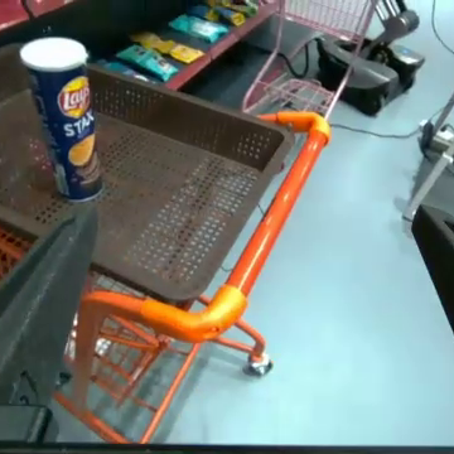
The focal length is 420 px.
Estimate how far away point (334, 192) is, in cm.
199.8
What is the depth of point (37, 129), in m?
0.684
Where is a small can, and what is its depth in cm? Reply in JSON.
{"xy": [52, 56], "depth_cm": 45.8}
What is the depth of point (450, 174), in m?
2.247
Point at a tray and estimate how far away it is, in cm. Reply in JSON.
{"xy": [189, 155], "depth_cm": 69.9}
